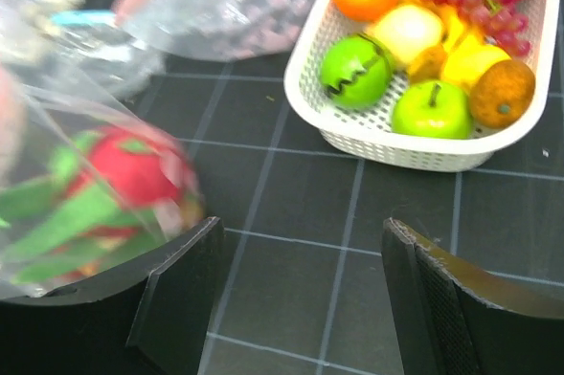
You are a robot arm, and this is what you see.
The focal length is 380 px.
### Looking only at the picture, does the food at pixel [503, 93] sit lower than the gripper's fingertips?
No.

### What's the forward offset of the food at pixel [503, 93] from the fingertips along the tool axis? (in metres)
0.172 m or so.

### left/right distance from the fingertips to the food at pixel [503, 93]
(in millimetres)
Around 161 mm to the right.

